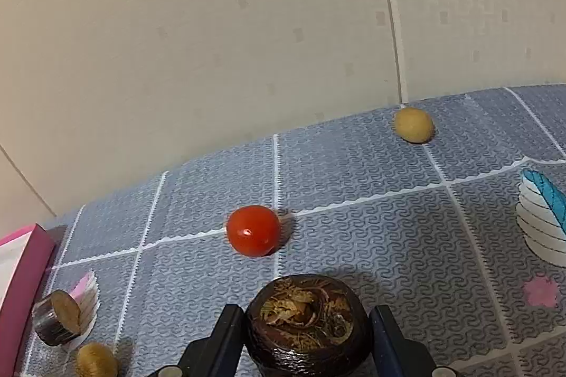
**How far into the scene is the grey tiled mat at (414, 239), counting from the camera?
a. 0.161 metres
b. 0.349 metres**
a

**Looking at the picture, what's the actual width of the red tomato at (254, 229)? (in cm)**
3.2 centimetres.

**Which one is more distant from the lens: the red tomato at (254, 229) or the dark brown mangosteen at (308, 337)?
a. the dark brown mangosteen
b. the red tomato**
b

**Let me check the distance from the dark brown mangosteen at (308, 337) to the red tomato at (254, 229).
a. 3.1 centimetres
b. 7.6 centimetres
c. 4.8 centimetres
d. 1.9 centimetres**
b

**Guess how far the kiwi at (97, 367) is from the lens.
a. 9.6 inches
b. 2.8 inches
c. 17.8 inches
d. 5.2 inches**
d

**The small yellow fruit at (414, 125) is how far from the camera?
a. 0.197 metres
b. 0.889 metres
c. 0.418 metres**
a

